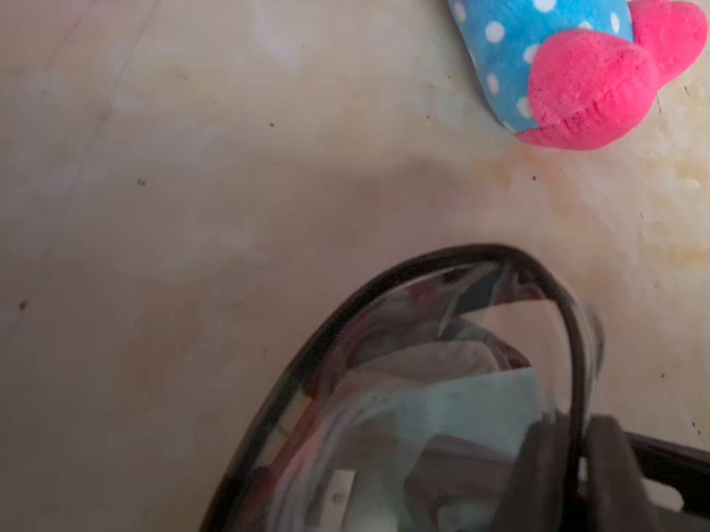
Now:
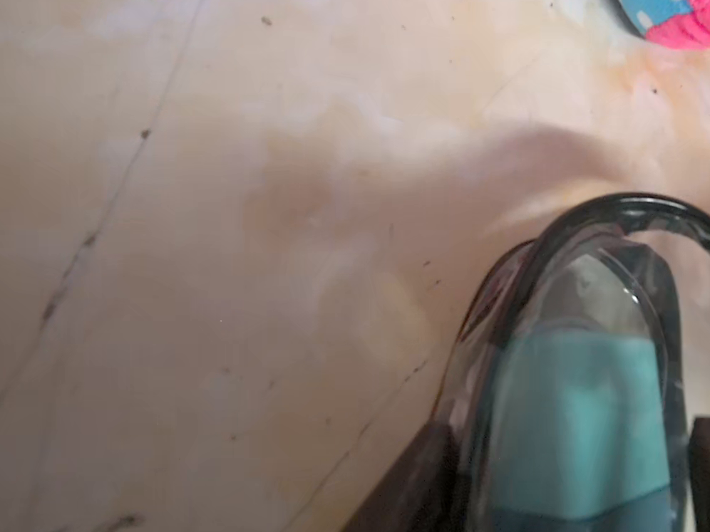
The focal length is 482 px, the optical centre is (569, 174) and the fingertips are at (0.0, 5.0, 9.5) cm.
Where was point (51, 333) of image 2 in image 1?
out of view
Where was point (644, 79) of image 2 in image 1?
[523, 169]
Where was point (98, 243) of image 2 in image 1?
out of view
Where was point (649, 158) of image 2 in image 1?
[528, 241]
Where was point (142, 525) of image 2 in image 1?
out of view
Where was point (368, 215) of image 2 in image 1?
[242, 343]
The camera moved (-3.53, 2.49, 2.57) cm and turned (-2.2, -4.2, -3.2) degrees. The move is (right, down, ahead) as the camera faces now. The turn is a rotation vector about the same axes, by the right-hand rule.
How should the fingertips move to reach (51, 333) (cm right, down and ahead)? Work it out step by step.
In image 1: out of view, so can't triangulate
Estimated depth ≈ 8.3 cm
Right of the camera = (x - centre x) * depth / focal length = (51 - 569) * 8.3 / 482 = -8.9 cm
Down from the camera = (y - centre y) * depth / focal length = (333 - 174) * 8.3 / 482 = 2.7 cm
Offset = (right, down, depth) - fingertips = (-8.9, 2.7, 8.3) - (0.0, 5.0, 9.5) = (-8.9, -2.3, -1.2) cm
Would the fingertips close on that exact spot? no
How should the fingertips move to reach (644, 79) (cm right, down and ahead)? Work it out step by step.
In image 1: (523, 169)
Lens distortion: small
Corrected for the turn = (523, 169) rotated by (2.2, 4.2, 3.2) degrees = (559, 149)
Shift in x = 559 - 644 = -85 px
Pixels from centre = 559 - 569 = -10 px
Depth = (focal length * move right - pixels from centre * move ahead) / shift = (482 * (-3.53) - (-10) * 2.57) / (-85) = (-1701.46 - (-25.7)) / (-85) = -1675.76 / (-85) = 19.7 cm
Right of the camera ≈ 3.0 cm
Down from the camera ≈ -3.6 cm
Offset = (right, down, depth) - fingertips = (3.0, -3.6, 19.7) - (0.0, 5.0, 9.5) = (3.0, -8.6, 10.2) cm
Would the fingertips close on that exact spot? no
